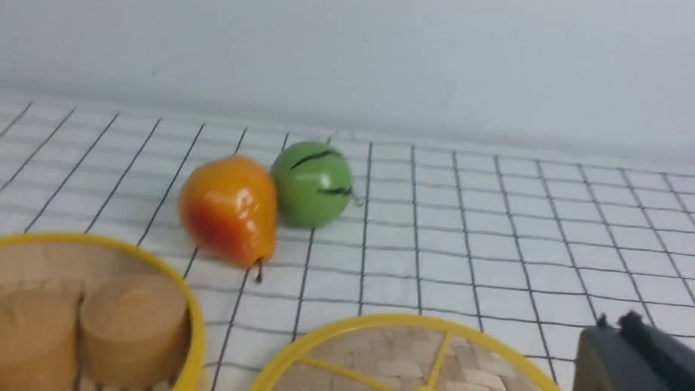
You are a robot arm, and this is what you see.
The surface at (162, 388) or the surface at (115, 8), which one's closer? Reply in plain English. It's the surface at (162, 388).
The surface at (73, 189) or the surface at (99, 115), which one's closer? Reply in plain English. It's the surface at (73, 189).
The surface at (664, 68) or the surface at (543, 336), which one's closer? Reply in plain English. It's the surface at (543, 336).
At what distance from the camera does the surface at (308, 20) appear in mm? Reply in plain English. The camera is 764 millimeters from the surface at (308, 20).
